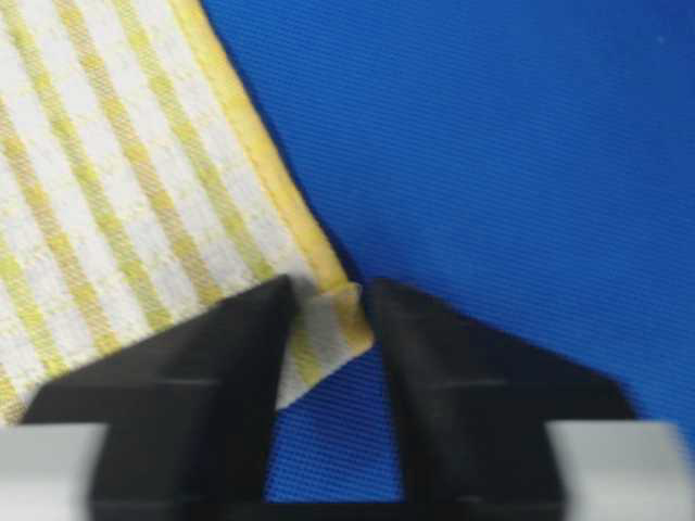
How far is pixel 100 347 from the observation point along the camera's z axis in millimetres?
167

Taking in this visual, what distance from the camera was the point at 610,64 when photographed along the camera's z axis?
18.4 centimetres

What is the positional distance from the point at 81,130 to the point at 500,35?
0.110 metres

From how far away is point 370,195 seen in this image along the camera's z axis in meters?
0.176

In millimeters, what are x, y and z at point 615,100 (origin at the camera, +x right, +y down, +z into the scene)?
(70, -44, 182)

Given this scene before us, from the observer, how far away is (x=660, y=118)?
0.181 m

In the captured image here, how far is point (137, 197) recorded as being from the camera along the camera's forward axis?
0.172 meters

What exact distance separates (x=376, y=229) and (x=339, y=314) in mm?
23

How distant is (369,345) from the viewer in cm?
17.7

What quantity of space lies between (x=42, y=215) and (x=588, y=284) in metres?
0.133

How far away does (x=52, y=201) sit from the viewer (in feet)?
0.563

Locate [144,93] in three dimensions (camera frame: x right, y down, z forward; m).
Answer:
(-0.050, -0.044, 0.176)

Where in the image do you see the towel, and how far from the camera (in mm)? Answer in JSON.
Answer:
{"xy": [99, 194], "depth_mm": 172}

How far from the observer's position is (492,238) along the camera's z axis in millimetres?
174

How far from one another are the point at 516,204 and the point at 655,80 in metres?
0.050
